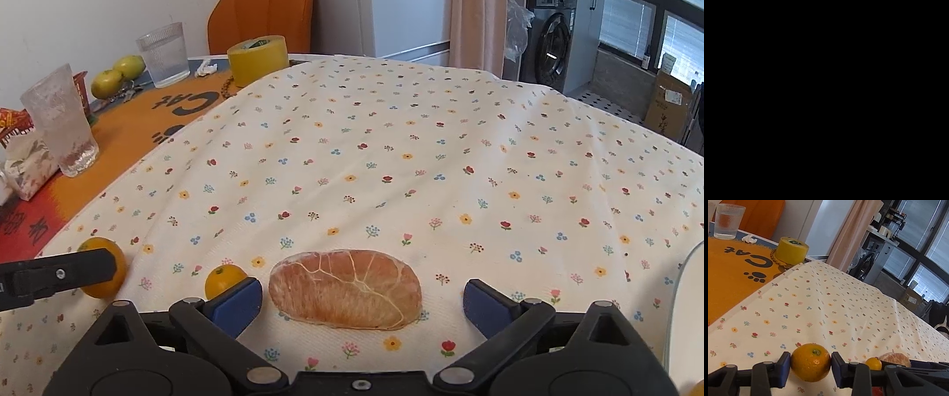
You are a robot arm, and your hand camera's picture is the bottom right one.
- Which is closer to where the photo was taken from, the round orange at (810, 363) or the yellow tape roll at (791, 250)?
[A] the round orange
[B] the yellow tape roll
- A
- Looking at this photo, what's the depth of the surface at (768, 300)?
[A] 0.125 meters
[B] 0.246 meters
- B
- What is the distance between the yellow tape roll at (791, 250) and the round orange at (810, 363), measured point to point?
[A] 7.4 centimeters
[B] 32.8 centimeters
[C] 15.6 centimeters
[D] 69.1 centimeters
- B
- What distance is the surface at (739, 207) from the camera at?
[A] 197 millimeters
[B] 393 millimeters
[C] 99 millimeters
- B
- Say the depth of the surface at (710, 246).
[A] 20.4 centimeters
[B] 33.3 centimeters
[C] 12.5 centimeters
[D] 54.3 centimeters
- B
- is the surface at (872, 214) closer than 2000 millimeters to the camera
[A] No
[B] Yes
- B
